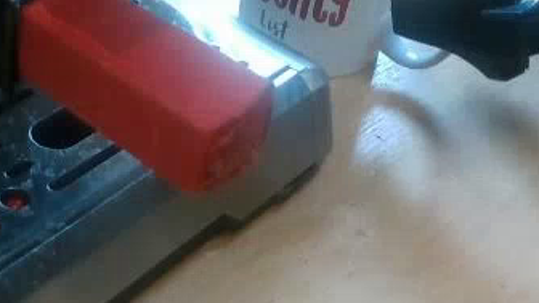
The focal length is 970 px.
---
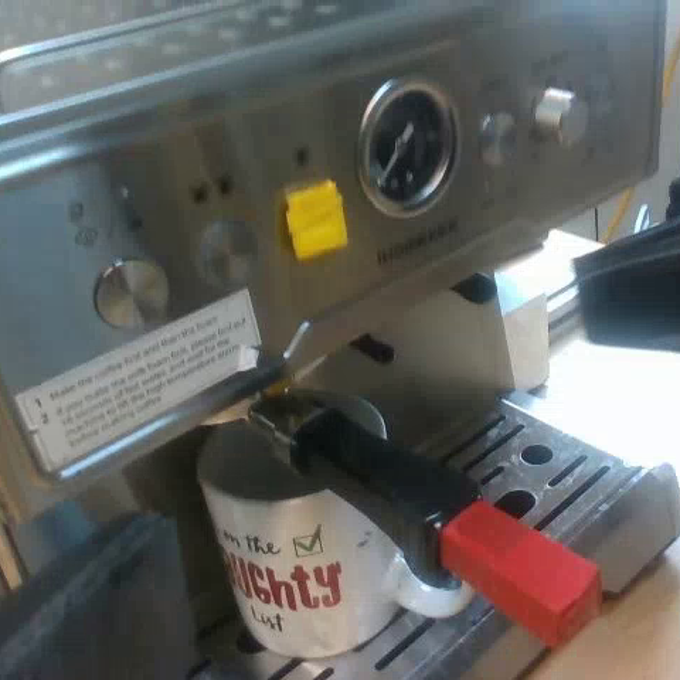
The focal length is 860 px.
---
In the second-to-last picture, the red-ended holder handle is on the left.
